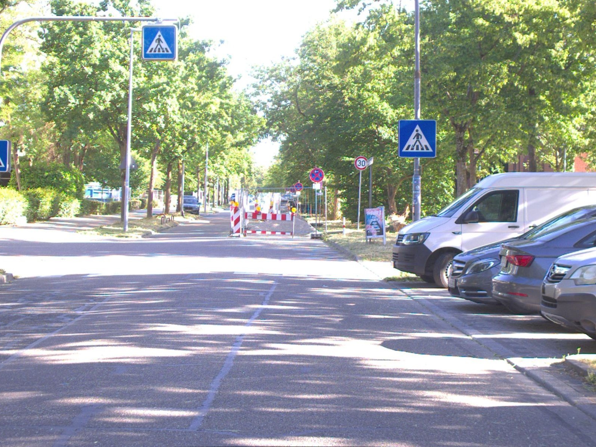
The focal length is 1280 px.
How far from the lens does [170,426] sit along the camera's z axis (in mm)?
8451

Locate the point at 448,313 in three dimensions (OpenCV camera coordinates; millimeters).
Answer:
(2080, 1244, 17701)

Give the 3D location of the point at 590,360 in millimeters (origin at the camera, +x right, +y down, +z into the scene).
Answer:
(2763, 1279, 12089)

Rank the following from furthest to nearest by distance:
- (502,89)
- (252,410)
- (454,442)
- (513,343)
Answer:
(502,89)
(513,343)
(252,410)
(454,442)

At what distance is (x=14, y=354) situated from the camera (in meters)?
12.5

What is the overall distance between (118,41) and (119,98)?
601cm

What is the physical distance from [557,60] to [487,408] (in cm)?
2664

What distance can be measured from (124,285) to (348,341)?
911 cm

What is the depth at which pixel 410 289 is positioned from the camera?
2261 cm

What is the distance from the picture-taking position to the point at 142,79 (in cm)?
5445

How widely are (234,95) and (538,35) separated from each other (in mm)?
41443

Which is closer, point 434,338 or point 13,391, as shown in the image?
point 13,391

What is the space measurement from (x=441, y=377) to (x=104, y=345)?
11.9 feet

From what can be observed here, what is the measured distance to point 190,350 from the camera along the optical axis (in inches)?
490

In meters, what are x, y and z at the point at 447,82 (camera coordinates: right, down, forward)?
(4.13, -3.86, 35.27)

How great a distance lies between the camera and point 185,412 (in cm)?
896

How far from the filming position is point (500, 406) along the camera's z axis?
9634 mm

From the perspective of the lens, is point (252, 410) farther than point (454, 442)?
Yes

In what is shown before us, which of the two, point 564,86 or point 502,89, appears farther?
point 564,86

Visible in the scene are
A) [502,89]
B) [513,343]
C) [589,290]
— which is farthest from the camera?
[502,89]

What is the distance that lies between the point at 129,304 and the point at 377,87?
42639 mm

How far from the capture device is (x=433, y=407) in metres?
9.49

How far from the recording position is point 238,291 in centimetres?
2019
